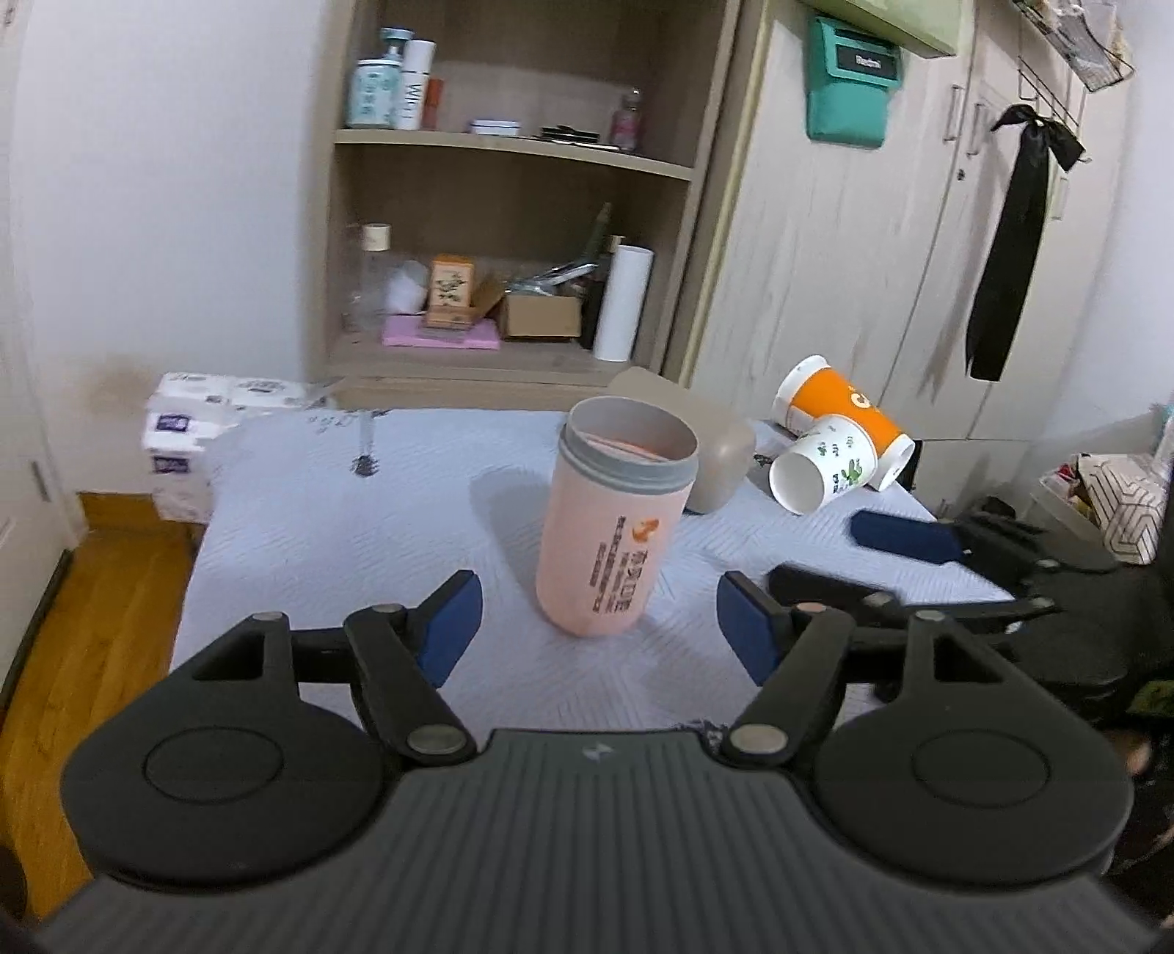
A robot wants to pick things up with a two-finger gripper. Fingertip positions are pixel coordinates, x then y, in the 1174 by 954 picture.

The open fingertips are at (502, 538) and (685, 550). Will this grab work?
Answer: No

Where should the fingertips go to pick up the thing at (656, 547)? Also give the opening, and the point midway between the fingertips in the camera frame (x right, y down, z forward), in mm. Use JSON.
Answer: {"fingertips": [[534, 462], [707, 509]], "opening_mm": 82, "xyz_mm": [13, 14, 249]}

